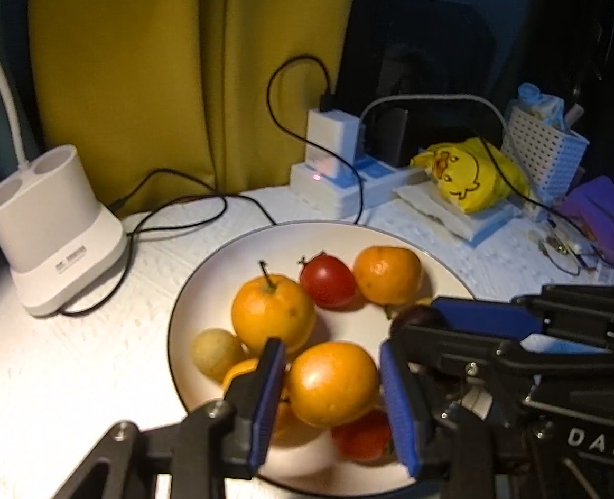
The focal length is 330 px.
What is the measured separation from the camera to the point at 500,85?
436mm

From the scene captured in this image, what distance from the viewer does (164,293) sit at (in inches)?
7.89

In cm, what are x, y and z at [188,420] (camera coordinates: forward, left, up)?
(7.0, 3.1, -4.2)

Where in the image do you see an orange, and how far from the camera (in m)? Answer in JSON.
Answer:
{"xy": [333, 376], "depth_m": 0.102}

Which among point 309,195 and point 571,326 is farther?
point 309,195

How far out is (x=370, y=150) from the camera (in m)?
0.34

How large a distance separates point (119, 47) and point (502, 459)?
29.0cm

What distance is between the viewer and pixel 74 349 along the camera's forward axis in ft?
0.50

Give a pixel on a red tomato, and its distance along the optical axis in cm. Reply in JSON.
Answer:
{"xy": [328, 279], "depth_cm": 18.3}

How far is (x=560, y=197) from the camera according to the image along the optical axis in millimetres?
346

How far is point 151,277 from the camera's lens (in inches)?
8.28

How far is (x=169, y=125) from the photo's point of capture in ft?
0.78

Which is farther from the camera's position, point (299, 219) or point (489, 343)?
point (299, 219)

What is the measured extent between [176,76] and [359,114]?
205 millimetres

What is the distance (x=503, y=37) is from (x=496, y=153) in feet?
0.99

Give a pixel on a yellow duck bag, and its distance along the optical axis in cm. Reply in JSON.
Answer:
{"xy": [471, 173], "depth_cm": 26.9}

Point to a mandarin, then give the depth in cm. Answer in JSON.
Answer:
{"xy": [387, 274], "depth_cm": 17.8}

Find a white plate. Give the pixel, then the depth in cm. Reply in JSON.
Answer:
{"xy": [206, 286], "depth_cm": 17.7}

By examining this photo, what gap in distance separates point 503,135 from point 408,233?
26.9 centimetres

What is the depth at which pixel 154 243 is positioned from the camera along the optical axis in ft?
0.78

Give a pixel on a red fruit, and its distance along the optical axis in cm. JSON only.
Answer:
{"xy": [365, 437], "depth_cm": 11.2}

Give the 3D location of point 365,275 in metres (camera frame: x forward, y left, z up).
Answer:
(0.183, -0.033, -0.015)

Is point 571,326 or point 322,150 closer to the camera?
point 571,326
